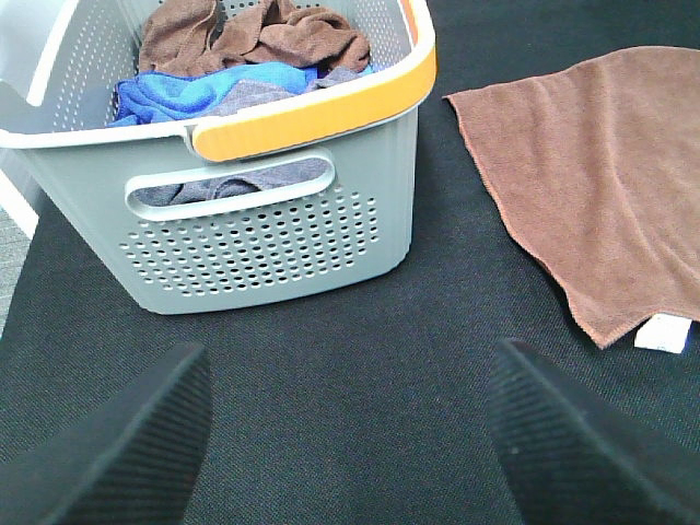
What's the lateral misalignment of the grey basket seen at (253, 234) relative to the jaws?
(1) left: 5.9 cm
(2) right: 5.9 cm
1
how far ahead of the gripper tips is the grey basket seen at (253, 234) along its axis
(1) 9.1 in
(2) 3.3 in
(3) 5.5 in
1
